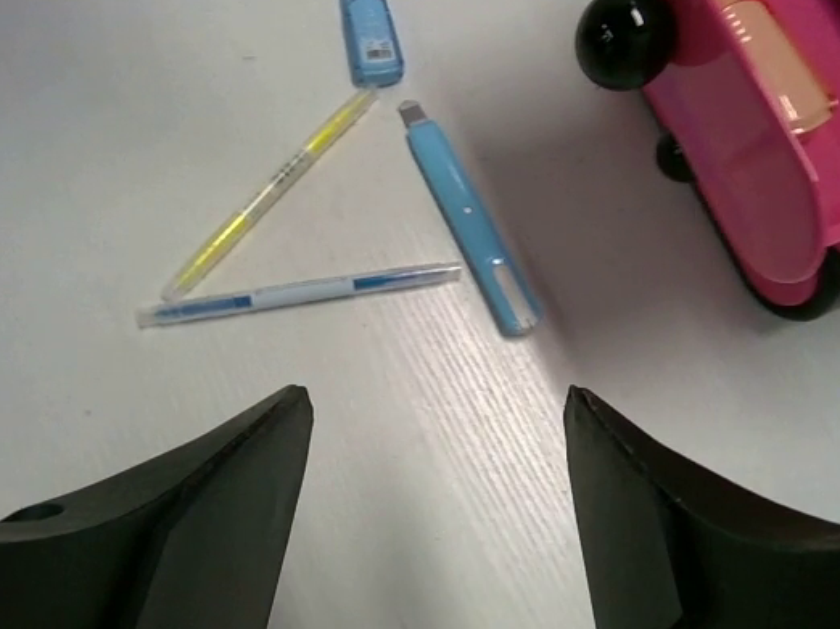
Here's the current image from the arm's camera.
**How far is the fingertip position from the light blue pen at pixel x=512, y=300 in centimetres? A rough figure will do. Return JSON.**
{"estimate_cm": 16}

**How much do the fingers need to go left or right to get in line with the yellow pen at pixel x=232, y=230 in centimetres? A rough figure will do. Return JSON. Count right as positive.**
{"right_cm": -11}

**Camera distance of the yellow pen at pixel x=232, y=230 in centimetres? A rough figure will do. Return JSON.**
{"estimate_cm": 31}

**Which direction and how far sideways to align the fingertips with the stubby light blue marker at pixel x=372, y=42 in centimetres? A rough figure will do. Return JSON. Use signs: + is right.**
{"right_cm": -4}

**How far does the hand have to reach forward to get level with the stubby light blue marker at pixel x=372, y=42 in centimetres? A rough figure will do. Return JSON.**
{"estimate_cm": 25}

